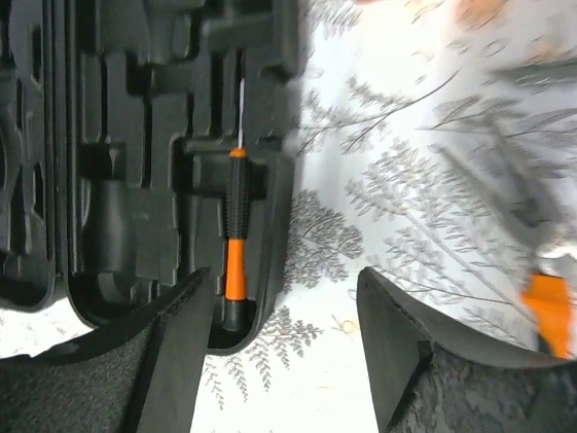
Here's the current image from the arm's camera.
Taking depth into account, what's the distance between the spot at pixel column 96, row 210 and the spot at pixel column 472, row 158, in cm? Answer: 21.8 cm
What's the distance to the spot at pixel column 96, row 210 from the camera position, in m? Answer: 0.253 m
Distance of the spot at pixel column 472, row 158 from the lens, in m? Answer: 0.187 m
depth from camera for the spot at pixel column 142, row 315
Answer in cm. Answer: 9.8 cm
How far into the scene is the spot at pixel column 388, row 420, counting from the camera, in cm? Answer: 10.3 cm
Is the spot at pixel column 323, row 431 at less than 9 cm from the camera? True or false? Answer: False
